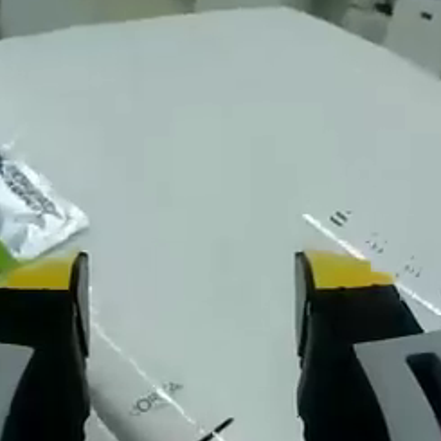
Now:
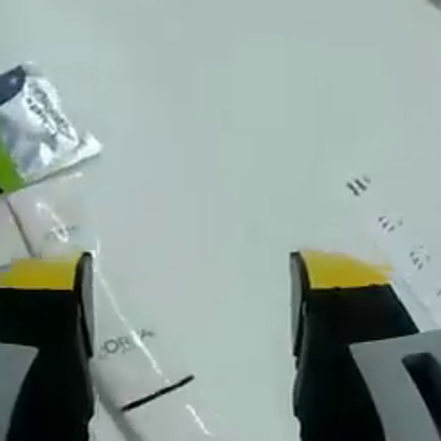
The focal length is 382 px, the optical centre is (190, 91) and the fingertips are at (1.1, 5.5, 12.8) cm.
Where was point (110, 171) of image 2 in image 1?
[101, 243]
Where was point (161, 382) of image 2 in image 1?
[194, 432]
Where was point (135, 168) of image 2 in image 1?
[125, 237]
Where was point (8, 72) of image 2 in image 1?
out of view
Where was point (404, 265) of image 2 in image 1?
[401, 275]
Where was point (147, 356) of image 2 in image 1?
[177, 407]
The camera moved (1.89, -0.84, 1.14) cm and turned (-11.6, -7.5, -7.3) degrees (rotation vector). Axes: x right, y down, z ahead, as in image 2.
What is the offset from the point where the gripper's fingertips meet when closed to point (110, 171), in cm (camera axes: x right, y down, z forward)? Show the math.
In image 1: (101, 243)
Lens distortion: too large to triangulate
Depth by eye: about 26.7 cm
Right of the camera: about -5.8 cm
Down from the camera: about 5.8 cm
Offset = (right, down, depth) - fingertips = (-5.8, 5.8, 26.7) - (1.1, 5.5, 12.8) = (-6.9, 0.3, 13.9) cm
Between the fingers? no
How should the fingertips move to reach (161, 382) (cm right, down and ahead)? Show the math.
In image 1: (194, 432)
Lens distortion: too large to triangulate
Depth by eye: about 15.8 cm
Right of the camera: about -1.6 cm
Down from the camera: about 15.5 cm
Offset = (right, down, depth) - fingertips = (-1.6, 15.5, 15.8) - (1.1, 5.5, 12.8) = (-2.7, 10.0, 3.0) cm
Between the fingers? no
